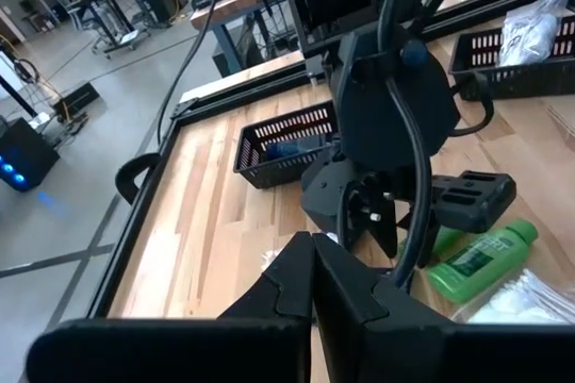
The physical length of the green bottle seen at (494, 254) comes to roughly 10.5 cm.
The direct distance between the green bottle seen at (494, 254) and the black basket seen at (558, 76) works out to 26.3 cm.
